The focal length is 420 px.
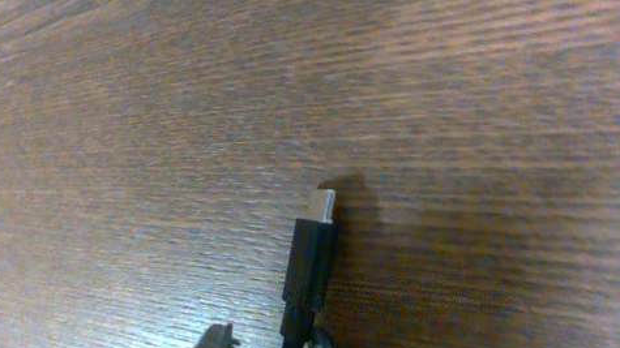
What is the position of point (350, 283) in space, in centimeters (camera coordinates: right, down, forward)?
(0.9, 2.5, 9.6)

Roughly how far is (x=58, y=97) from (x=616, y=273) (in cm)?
16.7

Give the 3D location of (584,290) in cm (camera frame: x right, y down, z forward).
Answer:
(4.7, 2.0, 7.6)

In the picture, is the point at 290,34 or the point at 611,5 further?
the point at 290,34

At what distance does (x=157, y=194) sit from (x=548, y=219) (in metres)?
0.100

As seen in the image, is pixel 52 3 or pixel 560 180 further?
pixel 52 3

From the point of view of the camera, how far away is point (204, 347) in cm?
7.7

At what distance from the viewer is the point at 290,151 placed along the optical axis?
0.335ft

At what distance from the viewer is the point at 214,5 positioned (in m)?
0.111

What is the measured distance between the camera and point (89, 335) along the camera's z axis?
5.74 inches

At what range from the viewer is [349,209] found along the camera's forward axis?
96 mm

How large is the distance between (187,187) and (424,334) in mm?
73

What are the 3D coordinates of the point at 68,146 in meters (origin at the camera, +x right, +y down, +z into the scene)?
(-0.088, -0.010, 0.146)

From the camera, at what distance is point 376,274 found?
3.67 inches

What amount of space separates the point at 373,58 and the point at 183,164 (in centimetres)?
6.1

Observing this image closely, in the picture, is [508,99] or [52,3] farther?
[52,3]

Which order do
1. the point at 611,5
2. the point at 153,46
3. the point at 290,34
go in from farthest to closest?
1. the point at 153,46
2. the point at 290,34
3. the point at 611,5

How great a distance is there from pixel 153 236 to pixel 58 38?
0.271 feet

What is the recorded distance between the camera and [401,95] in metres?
0.089

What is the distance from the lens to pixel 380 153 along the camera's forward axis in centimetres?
9.2

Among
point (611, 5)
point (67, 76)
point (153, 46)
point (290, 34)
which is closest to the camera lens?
point (611, 5)

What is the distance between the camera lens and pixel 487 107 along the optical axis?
82 millimetres

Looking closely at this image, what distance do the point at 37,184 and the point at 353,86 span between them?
135 millimetres
